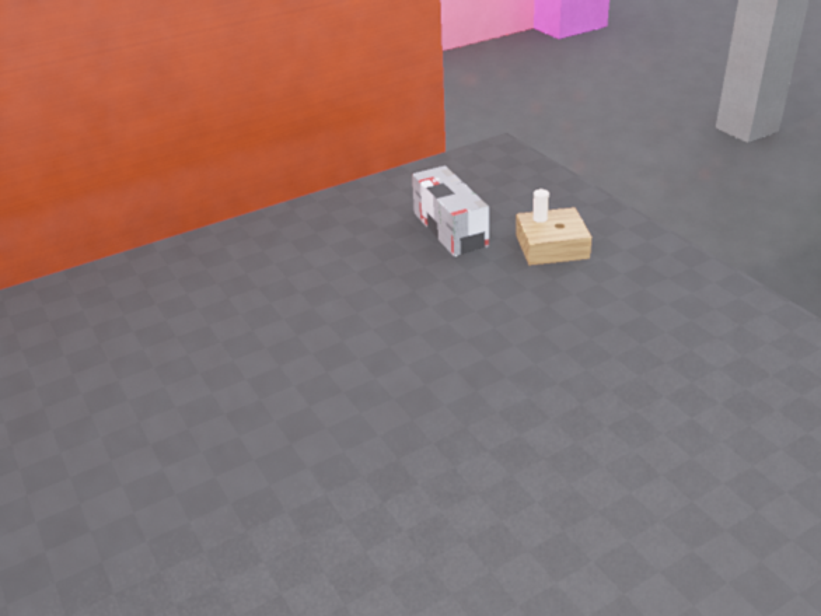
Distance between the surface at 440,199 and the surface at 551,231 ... 14.2cm
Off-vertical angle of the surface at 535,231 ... 90°
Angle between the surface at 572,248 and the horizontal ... 90°
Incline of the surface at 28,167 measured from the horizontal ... 90°
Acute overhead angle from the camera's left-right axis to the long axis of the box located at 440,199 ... 66°
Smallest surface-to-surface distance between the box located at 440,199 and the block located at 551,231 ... 4.1cm
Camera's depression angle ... 36°
